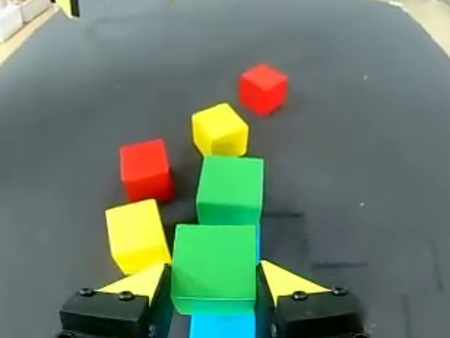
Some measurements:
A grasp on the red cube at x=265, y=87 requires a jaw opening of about 4.1 cm.
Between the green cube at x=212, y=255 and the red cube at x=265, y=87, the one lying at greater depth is the red cube.
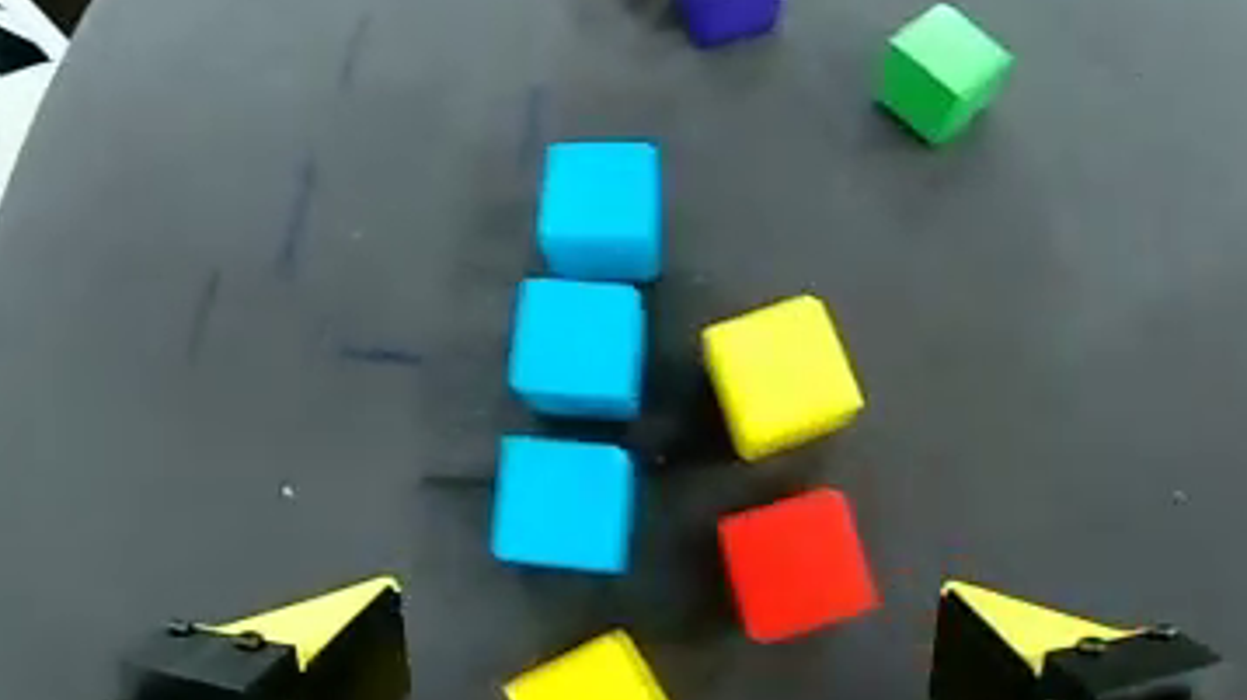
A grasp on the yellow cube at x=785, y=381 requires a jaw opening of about 3.4 cm.
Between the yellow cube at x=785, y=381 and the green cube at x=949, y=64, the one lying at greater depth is the green cube.
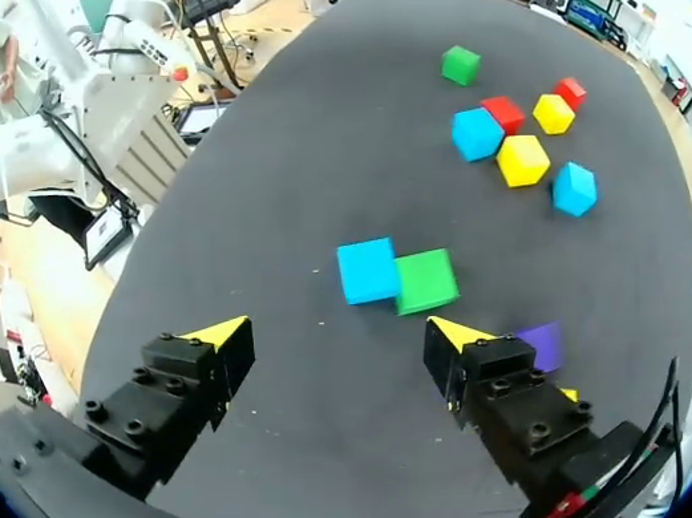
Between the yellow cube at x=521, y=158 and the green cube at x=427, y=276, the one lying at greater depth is the yellow cube.
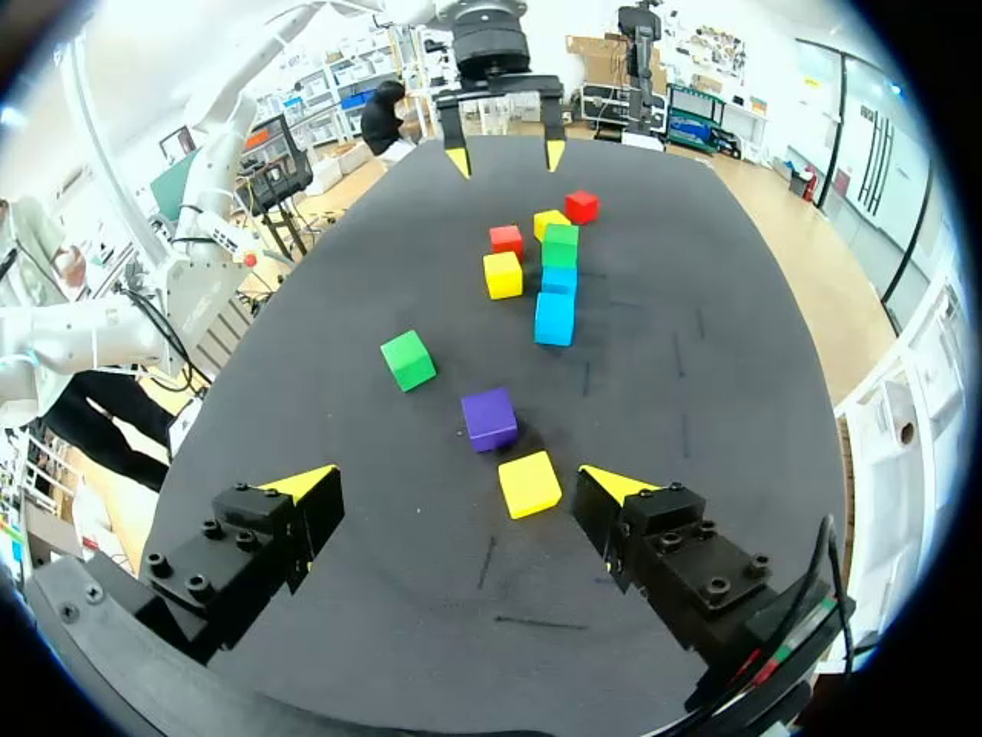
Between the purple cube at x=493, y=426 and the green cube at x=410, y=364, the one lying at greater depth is the green cube.
